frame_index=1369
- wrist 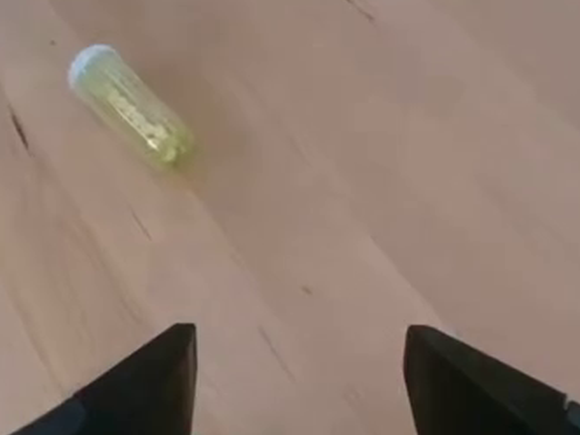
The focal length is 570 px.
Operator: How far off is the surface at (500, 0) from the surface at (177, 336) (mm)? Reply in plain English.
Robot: Straight-line distance, the surface at (177, 336) to the surface at (500, 0): 235 millimeters.
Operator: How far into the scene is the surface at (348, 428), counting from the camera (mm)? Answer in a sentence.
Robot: The distance between the lens and the surface at (348, 428) is 210 millimeters.
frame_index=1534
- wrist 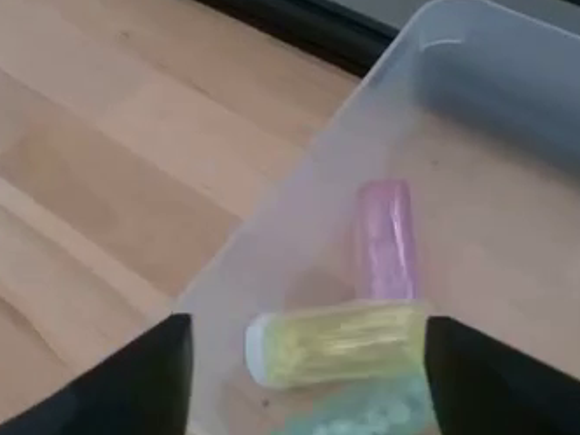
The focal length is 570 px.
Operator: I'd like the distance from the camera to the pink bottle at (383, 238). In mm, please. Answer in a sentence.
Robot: The distance from the camera to the pink bottle at (383, 238) comes out to 241 millimeters.
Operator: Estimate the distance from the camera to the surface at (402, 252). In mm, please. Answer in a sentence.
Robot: The surface at (402, 252) is at a depth of 237 millimeters.
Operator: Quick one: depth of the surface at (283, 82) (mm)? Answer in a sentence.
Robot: The distance between the lens and the surface at (283, 82) is 288 millimeters.
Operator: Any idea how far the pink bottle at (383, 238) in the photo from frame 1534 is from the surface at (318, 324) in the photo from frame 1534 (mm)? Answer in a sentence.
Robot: As the crow flies, the pink bottle at (383, 238) in the photo from frame 1534 to the surface at (318, 324) in the photo from frame 1534 is 48 millimeters.
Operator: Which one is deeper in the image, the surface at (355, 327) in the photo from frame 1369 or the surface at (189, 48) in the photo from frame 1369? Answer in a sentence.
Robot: Of the pair the surface at (189, 48) in the photo from frame 1369 and the surface at (355, 327) in the photo from frame 1369, the one farther out is the surface at (189, 48) in the photo from frame 1369.
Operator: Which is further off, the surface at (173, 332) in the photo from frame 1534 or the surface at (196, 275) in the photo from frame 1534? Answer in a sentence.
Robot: Depth comparison of the surface at (173, 332) in the photo from frame 1534 and the surface at (196, 275) in the photo from frame 1534: the farther is the surface at (196, 275) in the photo from frame 1534.
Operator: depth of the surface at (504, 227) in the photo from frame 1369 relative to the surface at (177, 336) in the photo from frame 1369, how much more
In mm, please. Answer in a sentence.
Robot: Along the depth axis, the surface at (504, 227) in the photo from frame 1369 lies beyond the surface at (177, 336) in the photo from frame 1369 by 134 millimeters.
